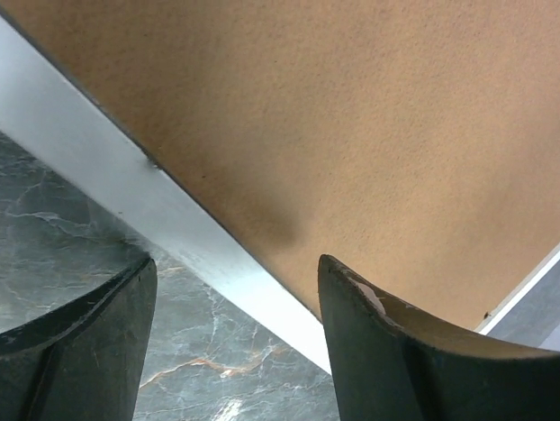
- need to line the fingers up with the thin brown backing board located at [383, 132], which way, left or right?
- That's right.
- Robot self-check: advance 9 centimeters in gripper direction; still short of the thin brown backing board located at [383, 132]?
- no
